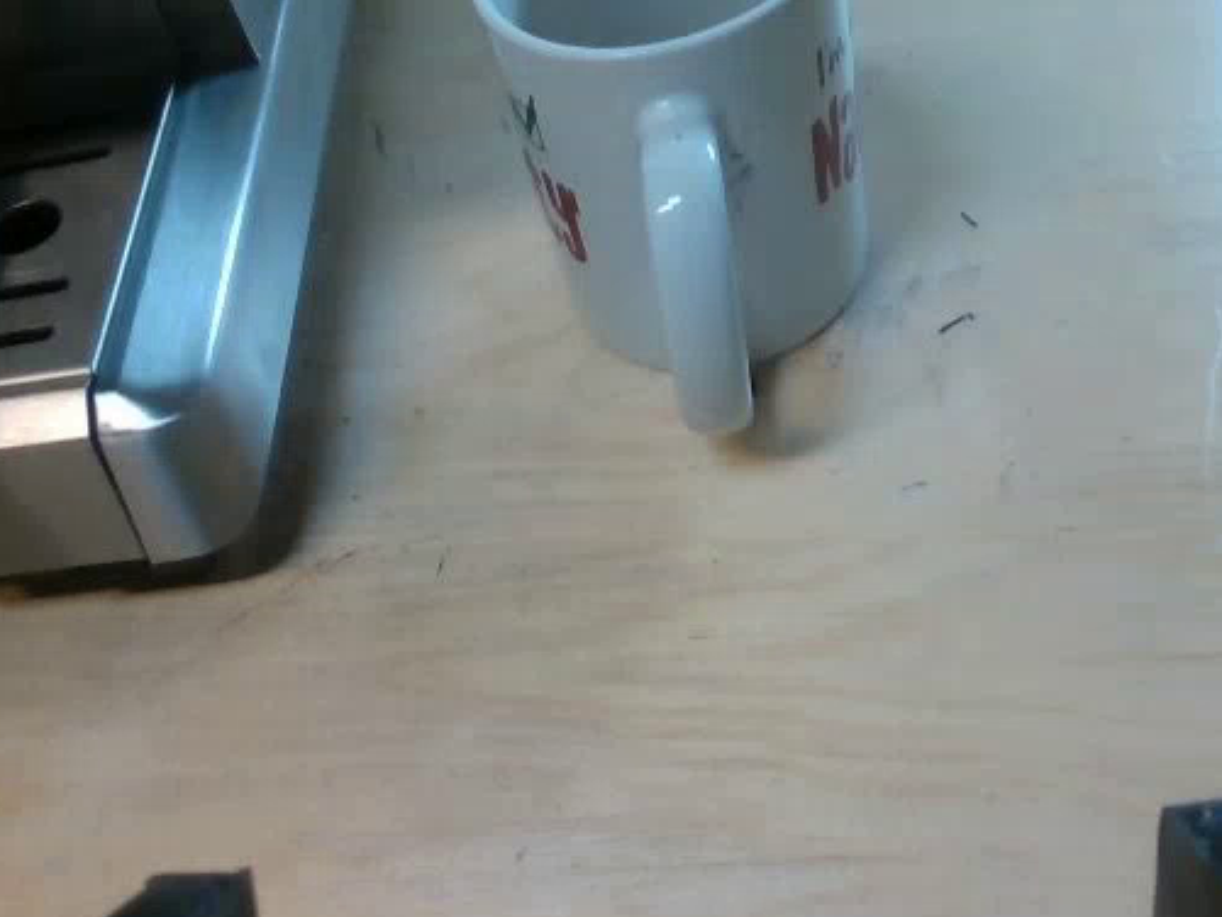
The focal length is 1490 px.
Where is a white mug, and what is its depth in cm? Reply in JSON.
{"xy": [698, 171], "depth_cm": 30.3}
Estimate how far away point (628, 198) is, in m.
0.330
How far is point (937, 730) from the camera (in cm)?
31.0
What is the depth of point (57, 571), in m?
0.379
